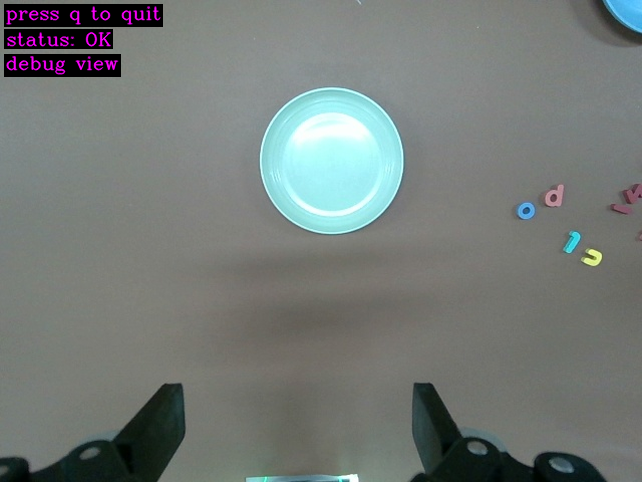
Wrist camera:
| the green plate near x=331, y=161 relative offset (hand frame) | right: 0.8 inches / up: 5.7 inches / forward: 15.9 inches |
